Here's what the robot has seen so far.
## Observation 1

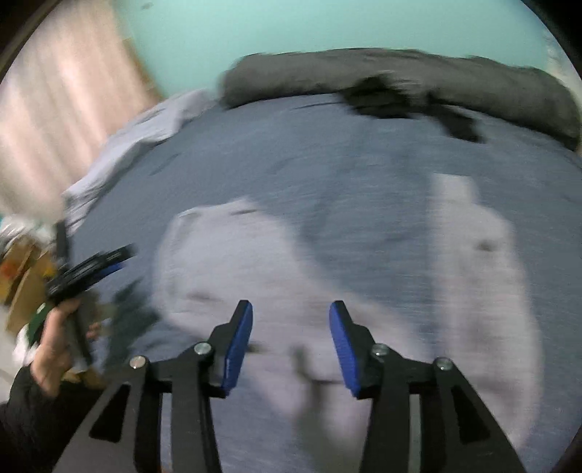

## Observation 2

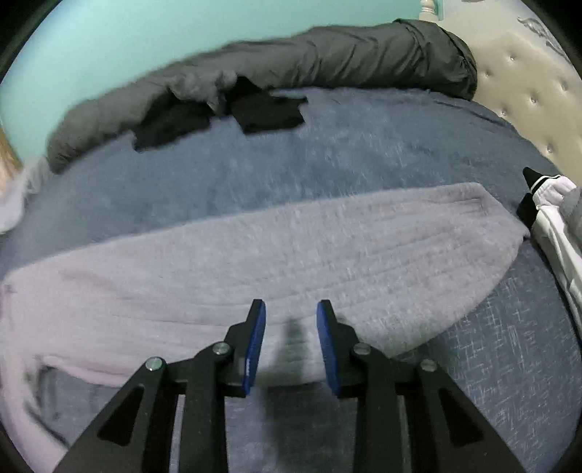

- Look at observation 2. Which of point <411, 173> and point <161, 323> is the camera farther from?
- Point <411, 173>
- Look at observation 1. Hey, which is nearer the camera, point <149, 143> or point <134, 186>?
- Point <134, 186>
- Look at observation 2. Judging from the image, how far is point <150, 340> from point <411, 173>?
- 0.333 meters
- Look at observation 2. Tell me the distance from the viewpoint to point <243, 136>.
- 0.332 meters
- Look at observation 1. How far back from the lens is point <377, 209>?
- 0.262 meters
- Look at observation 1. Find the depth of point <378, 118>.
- 0.409 meters
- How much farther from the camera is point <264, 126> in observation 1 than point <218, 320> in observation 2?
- 0.353 meters
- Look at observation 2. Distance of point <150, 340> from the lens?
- 0.132 meters
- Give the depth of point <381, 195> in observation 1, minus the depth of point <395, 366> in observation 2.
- 0.209 meters
